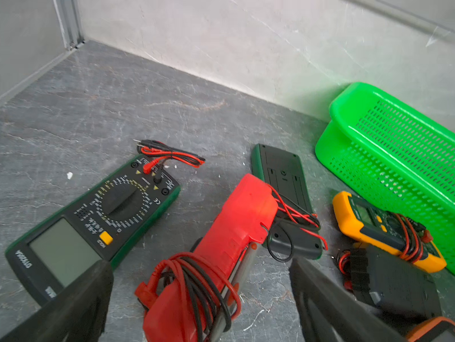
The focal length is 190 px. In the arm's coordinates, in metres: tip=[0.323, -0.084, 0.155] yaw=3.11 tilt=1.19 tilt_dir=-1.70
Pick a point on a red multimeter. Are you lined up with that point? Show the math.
Red multimeter: pixel (226, 236)
Where the gripper would land if lowered vertically: (181, 291)
Offset right in the image: about 0.040 m
Offset up in the image: about 0.043 m
Image right, in the arm's axes = (cos(yaw), sin(yaw)) = (cos(3.11), sin(3.11)) = (-1.000, 0.032)
Image up, in the arm's axes = (-sin(yaw), cos(yaw)) = (-0.032, -1.000)
Move = offset right * image right + offset up * image up = 0.040 * (-1.000, 0.032) + 0.043 * (-0.032, -1.000) = (-0.041, -0.042) m
Goal = tip + move = (0.323, -0.084) + (-0.041, -0.042) = (0.282, -0.126) m
Distance to move = sqrt((-0.041)^2 + (-0.042)^2) = 0.059 m
Lined up (within 0.02 m)? 0.059 >= 0.02, so no
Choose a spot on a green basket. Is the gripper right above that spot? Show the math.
Green basket: pixel (401, 177)
Where the gripper would land if lowered vertically: (181, 291)
Offset right in the image: about 0.327 m
Offset up in the image: about 0.149 m
Image right, in the arm's axes = (cos(yaw), sin(yaw)) = (cos(3.11), sin(3.11)) = (-1.000, 0.032)
Image up, in the arm's axes = (-sin(yaw), cos(yaw)) = (-0.032, -1.000)
Move = offset right * image right + offset up * image up = 0.327 * (-1.000, 0.032) + 0.149 * (-0.032, -1.000) = (-0.332, -0.139) m
Goal = tip + move = (0.323, -0.084) + (-0.332, -0.139) = (-0.009, -0.223) m
Distance to move = sqrt((-0.332)^2 + (-0.139)^2) = 0.360 m
Lined up (within 0.02 m)? 0.360 >= 0.02, so no
